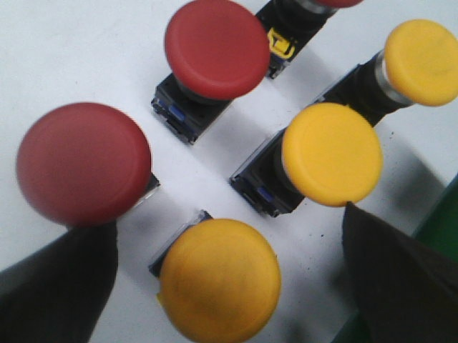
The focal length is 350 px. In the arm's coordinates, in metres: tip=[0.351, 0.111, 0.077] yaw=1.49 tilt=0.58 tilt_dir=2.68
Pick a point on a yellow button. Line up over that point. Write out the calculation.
Yellow button: at (218, 279)
Going straight down, the gripper lands at: (228, 257)
Gap right in the picture ~ -0.004 m
Gap up in the picture ~ -0.006 m
Picture right, in the arm's axes = (cos(yaw), sin(yaw)) = (cos(1.49), sin(1.49)) = (0.081, 0.997)
Picture up, in the arm's axes = (-sin(yaw), cos(yaw)) = (-0.997, 0.081)
Move = gap right * picture right + gap up * picture up = -0.004 * (0.081, 0.997) + (-0.006) * (-0.997, 0.081) = (0.006, -0.004) m
New position = tip + move = (0.351, 0.111) + (0.006, -0.004) = (0.357, 0.107) m
Distance to move = sqrt(0.006**2 + (-0.004)**2) = 0.007 m
Already lined up (within 0.02 m)? 0.007 < 0.02, so yes
